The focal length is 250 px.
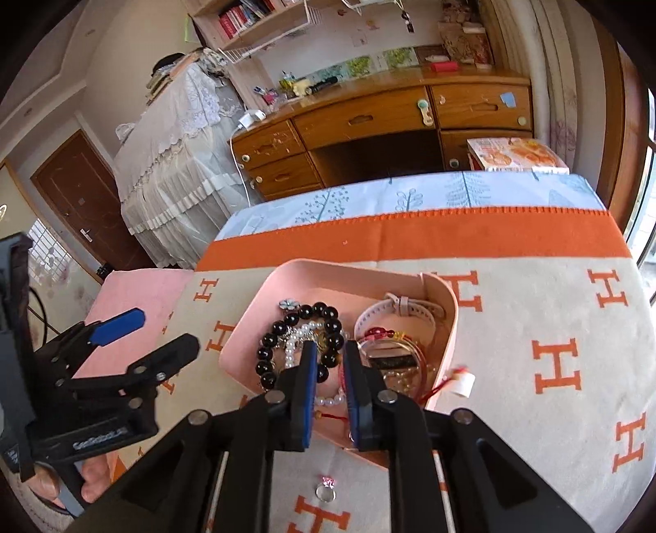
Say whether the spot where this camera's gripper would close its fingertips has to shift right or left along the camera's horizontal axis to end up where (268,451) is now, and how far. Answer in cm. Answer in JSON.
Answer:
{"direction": "left", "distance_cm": 1.8}

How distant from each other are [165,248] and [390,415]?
6.593 ft

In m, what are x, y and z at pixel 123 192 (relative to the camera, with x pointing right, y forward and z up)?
(-1.751, 1.491, 0.767)

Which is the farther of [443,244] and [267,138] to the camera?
[267,138]

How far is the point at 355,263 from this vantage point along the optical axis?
10.78 inches

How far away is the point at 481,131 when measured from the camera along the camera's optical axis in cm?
58.0

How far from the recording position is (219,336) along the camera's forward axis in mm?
290

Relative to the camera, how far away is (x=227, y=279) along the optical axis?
358mm

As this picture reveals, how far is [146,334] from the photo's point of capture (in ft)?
2.022

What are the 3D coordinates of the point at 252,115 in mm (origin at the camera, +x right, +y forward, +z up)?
(-338, 889, 734)

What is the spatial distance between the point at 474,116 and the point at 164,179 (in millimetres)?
1490

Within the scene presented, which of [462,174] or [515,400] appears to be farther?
[462,174]

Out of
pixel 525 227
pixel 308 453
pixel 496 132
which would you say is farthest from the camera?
pixel 496 132

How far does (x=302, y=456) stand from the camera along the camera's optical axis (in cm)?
16.8

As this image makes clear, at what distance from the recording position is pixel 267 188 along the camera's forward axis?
1101 mm

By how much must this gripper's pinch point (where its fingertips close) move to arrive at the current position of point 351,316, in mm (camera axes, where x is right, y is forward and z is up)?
(20, 103, 5)

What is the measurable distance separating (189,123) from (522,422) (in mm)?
1435

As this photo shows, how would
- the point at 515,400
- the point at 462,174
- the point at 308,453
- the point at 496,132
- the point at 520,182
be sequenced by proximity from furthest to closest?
the point at 496,132 → the point at 462,174 → the point at 520,182 → the point at 308,453 → the point at 515,400

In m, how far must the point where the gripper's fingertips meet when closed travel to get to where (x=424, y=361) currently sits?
0.082

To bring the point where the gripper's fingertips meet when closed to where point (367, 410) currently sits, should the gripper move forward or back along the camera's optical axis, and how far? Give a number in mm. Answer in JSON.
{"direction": "back", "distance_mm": 56}

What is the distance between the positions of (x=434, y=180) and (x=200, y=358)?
1.303 feet

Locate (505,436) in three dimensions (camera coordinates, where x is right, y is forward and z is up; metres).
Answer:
(0.124, 0.118, -0.107)

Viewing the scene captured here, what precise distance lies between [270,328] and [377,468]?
0.168 m

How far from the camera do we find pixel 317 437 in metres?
0.175

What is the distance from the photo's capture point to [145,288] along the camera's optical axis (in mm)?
810

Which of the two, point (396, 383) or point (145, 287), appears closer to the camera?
point (396, 383)

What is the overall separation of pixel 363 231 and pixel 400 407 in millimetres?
250
